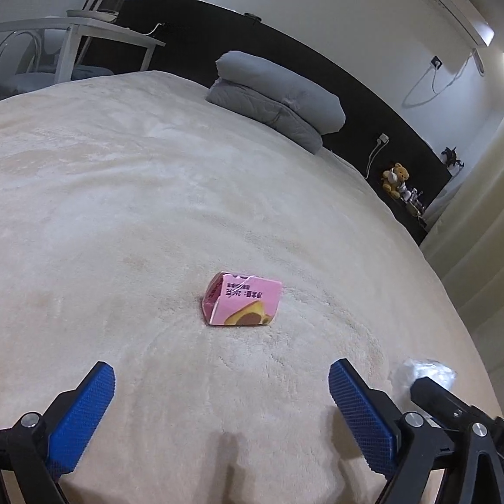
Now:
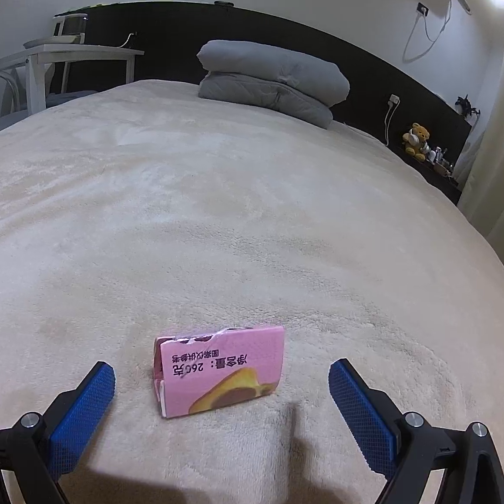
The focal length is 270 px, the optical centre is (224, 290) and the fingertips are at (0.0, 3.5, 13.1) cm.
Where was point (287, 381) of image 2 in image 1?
[276, 320]
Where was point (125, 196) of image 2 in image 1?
[171, 183]
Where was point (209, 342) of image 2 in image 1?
[246, 280]
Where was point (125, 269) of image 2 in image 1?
[179, 233]
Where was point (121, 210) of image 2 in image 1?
[170, 193]
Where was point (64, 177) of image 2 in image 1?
[118, 154]
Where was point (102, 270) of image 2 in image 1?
[165, 231]
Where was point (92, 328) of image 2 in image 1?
[161, 266]
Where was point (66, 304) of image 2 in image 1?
[141, 247]
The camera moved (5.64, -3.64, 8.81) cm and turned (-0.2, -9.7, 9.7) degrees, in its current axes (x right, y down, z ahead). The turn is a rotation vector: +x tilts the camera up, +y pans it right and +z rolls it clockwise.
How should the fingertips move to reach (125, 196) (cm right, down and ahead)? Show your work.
Match in image 1: (171, 183)
Lens distortion: significant, but it mostly cancels in the depth
With the camera's turn undone = (171, 183) rotated by (0.2, 9.7, -9.7) degrees = (200, 191)
Disparity in x = 200 - 125 = 75 px
Pixels from centre = 200 - 224 = -24 px
Depth = (focal length * move right - pixels from centre * move ahead) / disparity = (270 * 5.64 - (-24) * 8.81) / 75 = (1522.8 - (-211.44)) / 75 = 1734.24 / 75 = 23.1 cm
Right of the camera: about -9.4 cm
Down from the camera: about -8.9 cm
Offset = (right, down, depth) - fingertips = (-9.4, -8.9, 23.1) - (0.0, 3.5, 13.1) = (-9.4, -12.4, 10.0) cm
Is that point where the fingertips would close? no
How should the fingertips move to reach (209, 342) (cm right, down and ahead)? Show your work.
Match in image 1: (246, 280)
Lens distortion: small
With the camera's turn undone = (246, 280) rotated by (0.2, 9.7, -9.7) degrees = (291, 271)
Disparity in x = 291 - 209 = 82 px
Pixels from centre = 291 - 224 = 67 px
Depth = (focal length * move right - pixels from centre * move ahead) / disparity = (270 * 5.64 - 67 * 8.81) / 82 = (1522.8 - 590.27) / 82 = 932.53 / 82 = 11.4 cm
Right of the camera = (x - centre x) * depth / focal length = (209 - 224) * 11.4 / 270 = -0.6 cm
Down from the camera = (y - centre y) * depth / focal length = (342 - 290) * 11.4 / 270 = 2.2 cm
Offset = (right, down, depth) - fingertips = (-0.6, 2.2, 11.4) - (0.0, 3.5, 13.1) = (-0.6, -1.3, -1.7) cm
Is that point where the fingertips would close? maybe
